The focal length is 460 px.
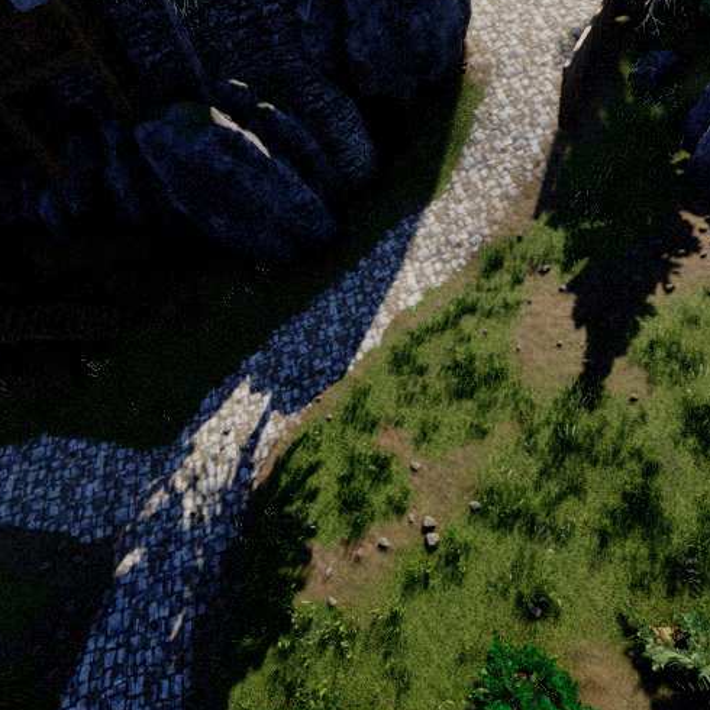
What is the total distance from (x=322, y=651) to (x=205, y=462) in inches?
238

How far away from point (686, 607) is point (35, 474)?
17.2 m

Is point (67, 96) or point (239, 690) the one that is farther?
point (67, 96)

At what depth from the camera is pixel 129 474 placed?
45.9ft

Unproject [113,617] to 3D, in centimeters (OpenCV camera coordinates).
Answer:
(-618, 673, 1180)

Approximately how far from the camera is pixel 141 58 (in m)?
14.9

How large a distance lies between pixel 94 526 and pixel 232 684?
6120mm

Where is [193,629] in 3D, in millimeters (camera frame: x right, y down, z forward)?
(-3900, 6618, 11139)

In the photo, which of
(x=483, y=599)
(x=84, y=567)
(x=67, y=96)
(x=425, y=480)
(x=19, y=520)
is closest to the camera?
(x=483, y=599)

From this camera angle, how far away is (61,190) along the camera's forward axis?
1622 cm

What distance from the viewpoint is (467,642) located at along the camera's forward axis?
9612 millimetres

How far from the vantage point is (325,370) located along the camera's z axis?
47.1ft

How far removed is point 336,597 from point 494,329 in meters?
8.26

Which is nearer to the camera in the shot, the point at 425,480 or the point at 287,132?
the point at 425,480

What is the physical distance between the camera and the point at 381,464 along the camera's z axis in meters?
12.2

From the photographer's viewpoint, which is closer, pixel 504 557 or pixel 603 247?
pixel 504 557

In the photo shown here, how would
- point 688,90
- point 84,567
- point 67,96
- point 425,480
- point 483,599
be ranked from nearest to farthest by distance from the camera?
point 483,599
point 425,480
point 84,567
point 67,96
point 688,90

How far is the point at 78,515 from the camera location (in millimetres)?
13504

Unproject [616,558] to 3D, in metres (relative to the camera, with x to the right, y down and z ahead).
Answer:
(5.41, 4.23, 9.73)

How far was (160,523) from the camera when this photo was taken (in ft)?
42.4

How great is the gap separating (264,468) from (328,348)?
419cm

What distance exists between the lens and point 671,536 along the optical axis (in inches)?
377

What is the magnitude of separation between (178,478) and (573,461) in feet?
35.0
